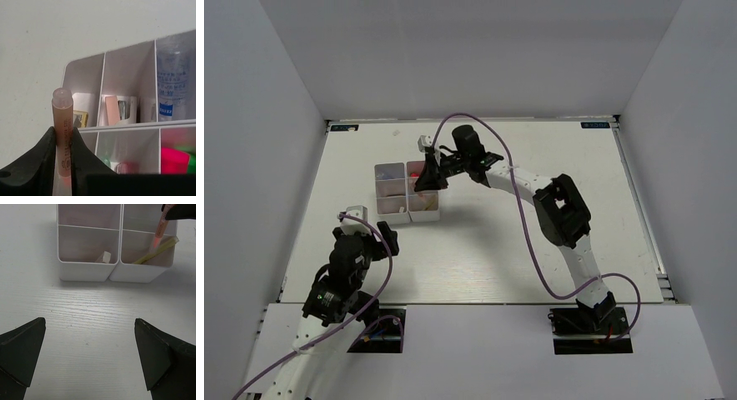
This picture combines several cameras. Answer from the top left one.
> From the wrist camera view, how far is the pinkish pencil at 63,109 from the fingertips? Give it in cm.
about 3.4 cm
